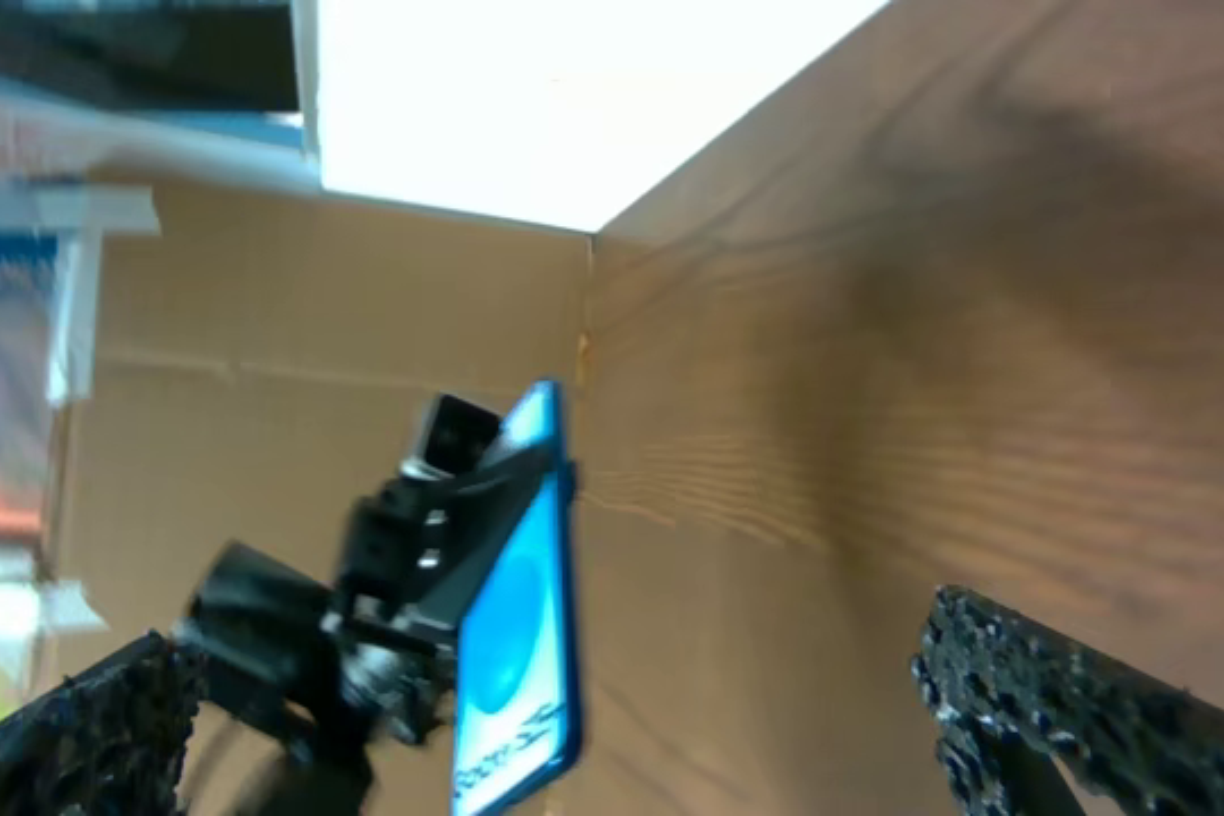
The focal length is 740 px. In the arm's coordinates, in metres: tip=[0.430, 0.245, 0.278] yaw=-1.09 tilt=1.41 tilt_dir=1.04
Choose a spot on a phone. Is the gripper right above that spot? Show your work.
Phone: pixel (517, 681)
Going straight down, the gripper lands: right of the image
Error right in the image ≈ -0.140 m
Error up in the image ≈ 0.029 m
Image right, in the arm's axes = (cos(yaw), sin(yaw)) = (cos(-1.09), sin(-1.09)) = (0.462, -0.887)
Image up, in the arm's axes = (-sin(yaw), cos(yaw)) = (0.887, 0.462)
Move = error right · image right + error up · image up = -0.140 · (0.462, -0.887) + 0.029 · (0.887, 0.462) = (-0.039, 0.138) m
Target = tip + move = (0.430, 0.245) + (-0.039, 0.138) = (0.391, 0.383) m
Length of the move = √((-0.039)² + 0.138²) = 0.143 m
Lined up (within 0.02 m)? 0.143 ≥ 0.02, so no
